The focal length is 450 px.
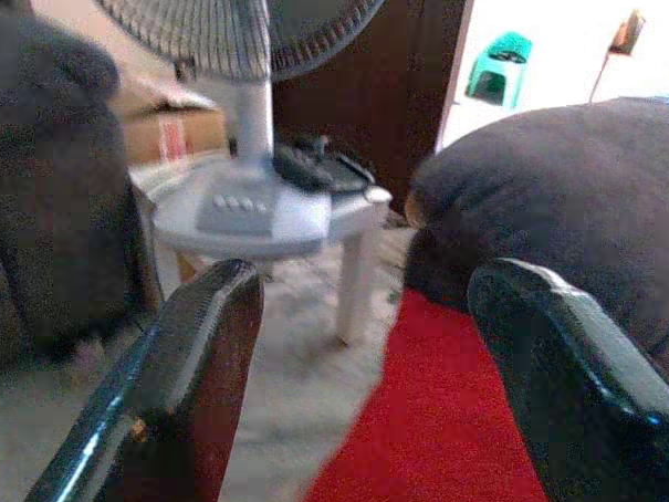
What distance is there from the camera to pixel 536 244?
1.058 ft

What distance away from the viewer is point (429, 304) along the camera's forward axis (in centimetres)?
42.4

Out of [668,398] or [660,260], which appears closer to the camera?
[668,398]

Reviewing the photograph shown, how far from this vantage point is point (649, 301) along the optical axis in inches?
11.52

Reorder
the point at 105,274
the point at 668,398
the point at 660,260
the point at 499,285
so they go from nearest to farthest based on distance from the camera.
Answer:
the point at 668,398 → the point at 499,285 → the point at 660,260 → the point at 105,274

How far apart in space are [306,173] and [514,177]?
14.35 inches

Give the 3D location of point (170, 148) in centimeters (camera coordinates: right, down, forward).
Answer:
(-32.0, -20.0, 86.8)

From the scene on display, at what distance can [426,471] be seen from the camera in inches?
13.00

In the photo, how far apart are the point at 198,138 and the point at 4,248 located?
1.262 ft

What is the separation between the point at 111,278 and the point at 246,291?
0.839 metres

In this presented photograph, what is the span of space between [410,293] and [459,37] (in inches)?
34.31

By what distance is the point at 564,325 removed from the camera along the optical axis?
0.068 metres

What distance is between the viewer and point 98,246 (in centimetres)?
78.8

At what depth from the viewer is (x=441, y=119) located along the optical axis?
3.825 ft

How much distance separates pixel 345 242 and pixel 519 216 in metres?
0.504

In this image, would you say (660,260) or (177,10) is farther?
(177,10)

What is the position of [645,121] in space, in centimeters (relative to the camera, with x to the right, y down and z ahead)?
(32.3, -13.5, 45.3)

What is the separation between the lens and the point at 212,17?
457 mm

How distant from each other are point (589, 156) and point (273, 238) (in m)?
0.373

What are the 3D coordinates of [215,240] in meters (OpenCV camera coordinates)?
(-0.155, -0.013, 0.580)

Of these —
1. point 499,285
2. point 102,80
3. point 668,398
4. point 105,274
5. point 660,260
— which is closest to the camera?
point 668,398

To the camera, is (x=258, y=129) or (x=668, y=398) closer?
(x=668, y=398)

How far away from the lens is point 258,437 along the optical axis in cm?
75.7
